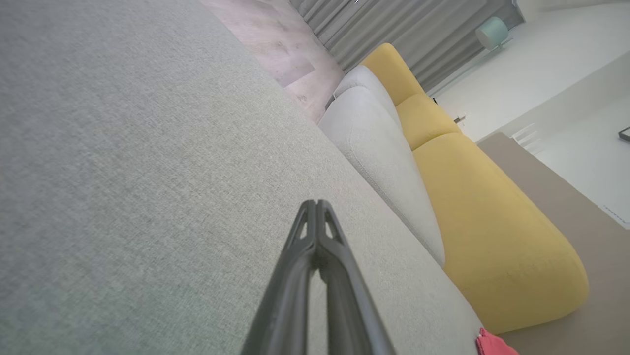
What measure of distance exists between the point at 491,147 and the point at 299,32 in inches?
83.72

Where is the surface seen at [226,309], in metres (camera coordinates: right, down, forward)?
(-0.053, 0.073, 0.141)

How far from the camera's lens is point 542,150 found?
160.6 cm

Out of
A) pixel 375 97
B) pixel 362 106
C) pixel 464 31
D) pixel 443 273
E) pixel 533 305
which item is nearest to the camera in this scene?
pixel 443 273

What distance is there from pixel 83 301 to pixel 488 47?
3594 millimetres

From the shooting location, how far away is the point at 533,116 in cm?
157.1

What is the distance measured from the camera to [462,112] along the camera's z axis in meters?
2.190

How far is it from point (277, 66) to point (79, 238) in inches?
62.27

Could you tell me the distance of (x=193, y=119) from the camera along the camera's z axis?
19.3 cm

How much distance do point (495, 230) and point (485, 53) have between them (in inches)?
122.88

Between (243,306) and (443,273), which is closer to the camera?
(243,306)

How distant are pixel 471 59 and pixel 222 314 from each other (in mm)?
3957

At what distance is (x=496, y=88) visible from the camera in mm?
2076

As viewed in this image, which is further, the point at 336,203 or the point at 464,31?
the point at 464,31

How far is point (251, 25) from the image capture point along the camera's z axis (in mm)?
1517

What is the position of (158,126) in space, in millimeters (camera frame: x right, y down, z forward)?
(-110, -43, 166)

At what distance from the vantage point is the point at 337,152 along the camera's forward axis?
424 millimetres

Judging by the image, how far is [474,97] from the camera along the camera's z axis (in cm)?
225.7

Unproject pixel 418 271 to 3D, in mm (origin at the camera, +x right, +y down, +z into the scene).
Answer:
(164, 132, 378)

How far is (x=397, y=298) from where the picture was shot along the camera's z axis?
286 millimetres

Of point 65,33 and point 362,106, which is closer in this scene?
point 65,33

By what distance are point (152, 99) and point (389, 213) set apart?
389mm

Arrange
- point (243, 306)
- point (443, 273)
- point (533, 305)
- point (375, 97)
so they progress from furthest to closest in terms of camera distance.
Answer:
point (375, 97), point (533, 305), point (443, 273), point (243, 306)
